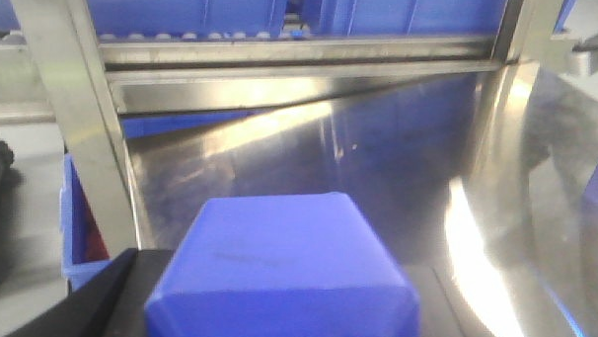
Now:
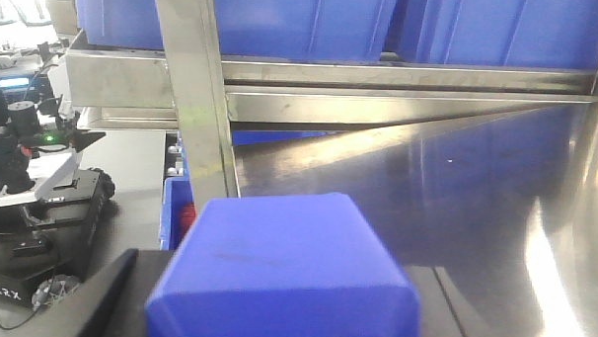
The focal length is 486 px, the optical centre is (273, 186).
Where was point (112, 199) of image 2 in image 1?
[12, 167]
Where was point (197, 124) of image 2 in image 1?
[79, 120]
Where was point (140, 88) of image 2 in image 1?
[6, 80]
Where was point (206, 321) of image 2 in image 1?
moved
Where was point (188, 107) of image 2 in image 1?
[66, 102]
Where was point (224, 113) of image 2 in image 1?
[109, 104]
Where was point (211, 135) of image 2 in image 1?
[97, 130]
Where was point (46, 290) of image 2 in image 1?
out of view
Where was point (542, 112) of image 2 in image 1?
[444, 81]
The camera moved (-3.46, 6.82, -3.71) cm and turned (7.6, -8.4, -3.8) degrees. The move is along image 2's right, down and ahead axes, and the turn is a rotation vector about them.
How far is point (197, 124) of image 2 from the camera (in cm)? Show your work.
In image 1: (79, 120)
Lens distortion: small
With the camera's turn undone = (79, 120) rotated by (-7.6, 8.4, 3.8) degrees = (162, 177)
Shift in y = 177 - 124 = 53 px
Pixels from centre = 177 - 186 = -9 px
Depth = (focal length × move down - pixels from centre × move ahead) / shift = (486 × 6.82 - (-9) × (-3.71)) / 53 = (3314.52 - 33.39) / 53 = 3281.13 / 53 = 61.9 cm
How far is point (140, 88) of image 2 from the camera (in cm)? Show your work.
In image 1: (6, 80)
Lens distortion: small
With the camera's turn undone = (6, 80) rotated by (-7.6, 8.4, 3.8) degrees = (102, 137)
Shift in y = 137 - 88 = 49 px
Pixels from centre = 137 - 186 = -49 px
Depth = (focal length × move down - pixels from centre × move ahead) / shift = (486 × 6.82 - (-49) × (-3.71)) / 49 = (3314.52 - 181.79) / 49 = 3132.73 / 49 = 63.9 cm
